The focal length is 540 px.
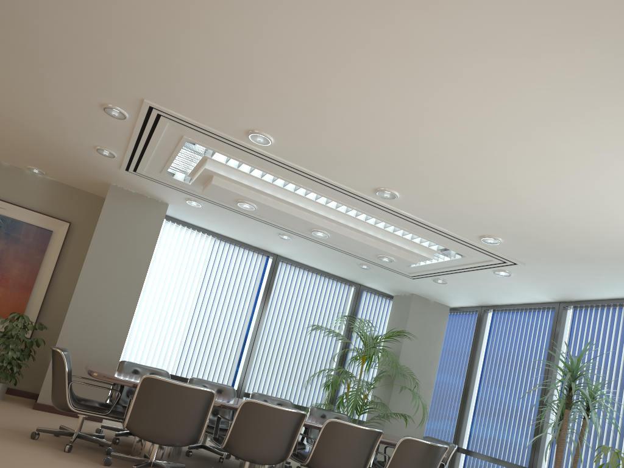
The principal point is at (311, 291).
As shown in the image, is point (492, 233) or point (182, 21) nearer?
point (182, 21)

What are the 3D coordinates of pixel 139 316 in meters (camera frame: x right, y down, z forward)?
(-2.55, 0.38, 7.94)

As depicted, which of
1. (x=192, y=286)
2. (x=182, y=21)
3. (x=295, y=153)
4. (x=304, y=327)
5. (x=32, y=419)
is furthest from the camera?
(x=304, y=327)

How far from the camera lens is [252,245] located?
8.58m

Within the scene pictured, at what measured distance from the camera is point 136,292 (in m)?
7.21

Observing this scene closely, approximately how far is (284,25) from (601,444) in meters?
5.90

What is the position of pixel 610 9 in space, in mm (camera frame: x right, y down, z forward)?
(1366, -1288, 2457)

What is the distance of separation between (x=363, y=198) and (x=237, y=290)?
3.74 m

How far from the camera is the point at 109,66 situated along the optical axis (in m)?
4.12

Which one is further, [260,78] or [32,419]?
[32,419]

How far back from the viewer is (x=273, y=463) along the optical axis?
4850 mm

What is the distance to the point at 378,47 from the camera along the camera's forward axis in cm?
312

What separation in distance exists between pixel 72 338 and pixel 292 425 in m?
3.56

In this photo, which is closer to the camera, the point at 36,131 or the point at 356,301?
the point at 36,131

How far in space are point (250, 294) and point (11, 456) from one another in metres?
4.86

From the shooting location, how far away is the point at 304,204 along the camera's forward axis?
19.3 ft

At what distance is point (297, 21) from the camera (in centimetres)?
307

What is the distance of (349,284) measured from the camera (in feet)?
30.6

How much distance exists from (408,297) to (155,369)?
14.8 ft

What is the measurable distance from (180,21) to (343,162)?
6.10 ft

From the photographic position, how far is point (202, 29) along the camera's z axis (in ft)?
11.1

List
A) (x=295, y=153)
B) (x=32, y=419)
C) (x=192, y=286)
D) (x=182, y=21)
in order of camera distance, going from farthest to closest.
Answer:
(x=192, y=286), (x=32, y=419), (x=295, y=153), (x=182, y=21)

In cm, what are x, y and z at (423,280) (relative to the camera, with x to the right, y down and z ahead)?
(167, -17, 803)
